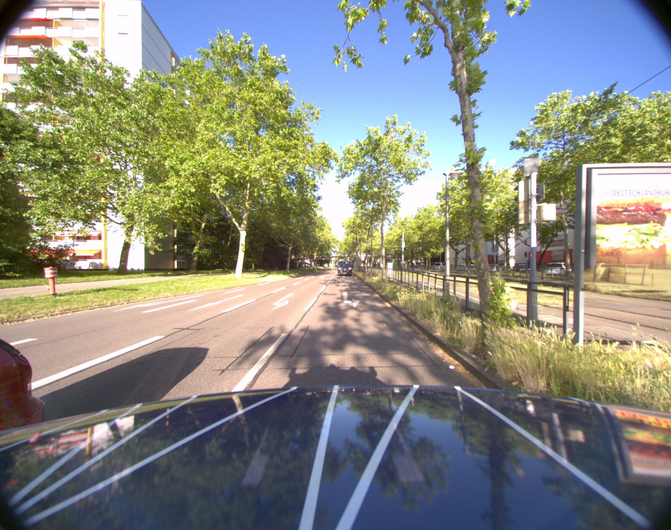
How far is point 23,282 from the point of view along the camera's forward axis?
44.0ft

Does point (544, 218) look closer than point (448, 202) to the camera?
Yes

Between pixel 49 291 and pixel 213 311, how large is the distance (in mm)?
9934

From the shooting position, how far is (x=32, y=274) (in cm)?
1485

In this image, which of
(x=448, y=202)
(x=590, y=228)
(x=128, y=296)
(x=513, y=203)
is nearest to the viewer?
(x=590, y=228)

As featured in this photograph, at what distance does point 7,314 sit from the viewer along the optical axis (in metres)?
7.58

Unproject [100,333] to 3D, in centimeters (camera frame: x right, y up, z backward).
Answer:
(-655, -182, -652)

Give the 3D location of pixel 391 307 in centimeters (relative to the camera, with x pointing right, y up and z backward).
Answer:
(194, -140, -830)

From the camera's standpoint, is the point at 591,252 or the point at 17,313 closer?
the point at 591,252

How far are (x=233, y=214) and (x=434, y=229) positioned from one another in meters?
31.5

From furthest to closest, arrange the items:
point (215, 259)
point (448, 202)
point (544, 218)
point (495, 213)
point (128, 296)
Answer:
point (215, 259), point (128, 296), point (448, 202), point (544, 218), point (495, 213)

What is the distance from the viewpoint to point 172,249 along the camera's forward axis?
136ft

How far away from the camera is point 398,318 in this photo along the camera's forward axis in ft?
23.4

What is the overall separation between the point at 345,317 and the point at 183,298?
10.5m

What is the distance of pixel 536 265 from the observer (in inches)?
216

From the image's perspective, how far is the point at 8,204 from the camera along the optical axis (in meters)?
13.8

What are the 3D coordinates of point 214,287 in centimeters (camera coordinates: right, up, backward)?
(-890, -147, -1709)

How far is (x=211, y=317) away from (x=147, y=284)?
10407 millimetres

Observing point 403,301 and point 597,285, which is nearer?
point 597,285

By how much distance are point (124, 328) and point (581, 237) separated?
10.6 m

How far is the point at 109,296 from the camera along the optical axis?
11286 millimetres

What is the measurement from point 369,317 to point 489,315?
387 centimetres

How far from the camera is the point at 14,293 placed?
37.5 feet
